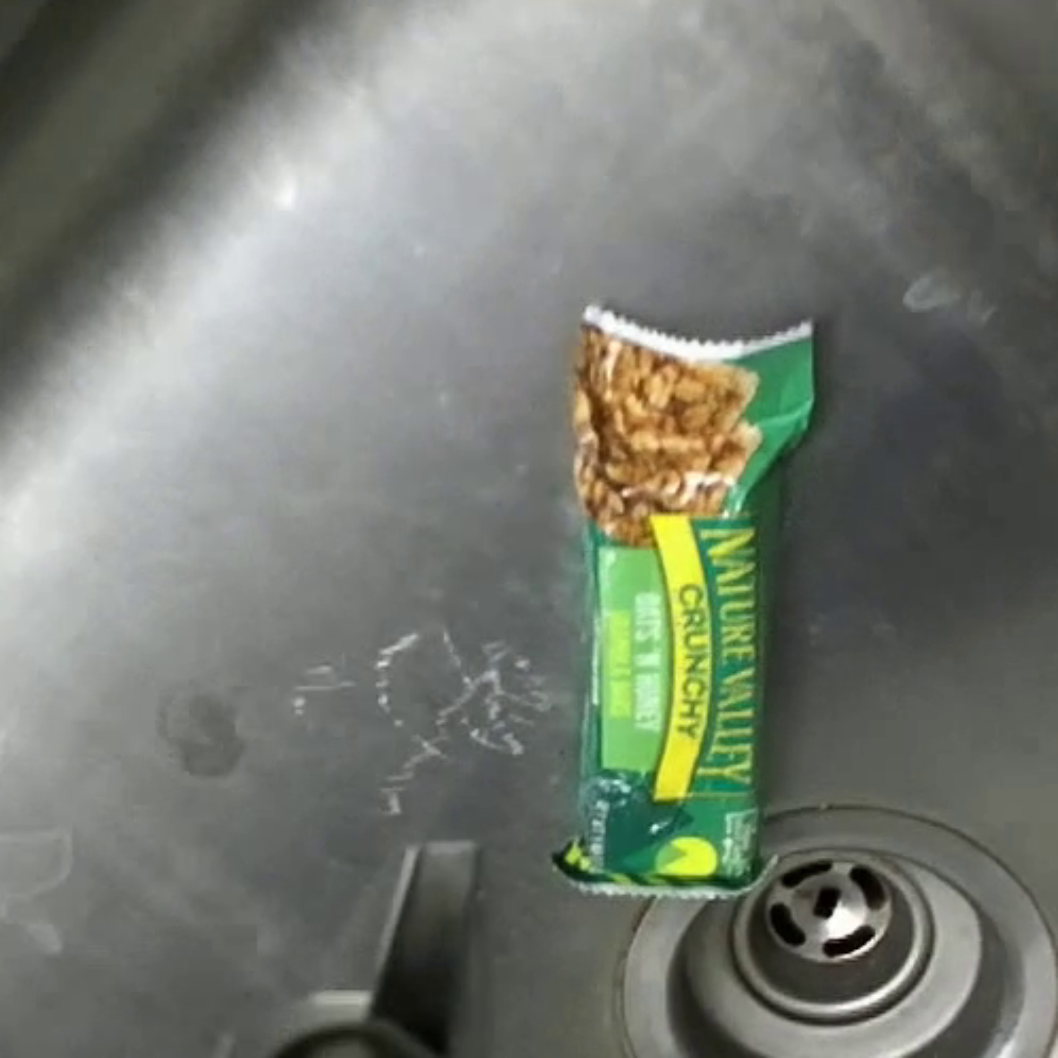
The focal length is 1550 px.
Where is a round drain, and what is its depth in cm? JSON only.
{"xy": [846, 999], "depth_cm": 41.3}
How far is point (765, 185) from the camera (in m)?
0.317
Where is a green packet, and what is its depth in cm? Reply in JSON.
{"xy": [687, 411], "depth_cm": 32.5}
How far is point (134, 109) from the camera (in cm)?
31.1
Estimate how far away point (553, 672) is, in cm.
36.3
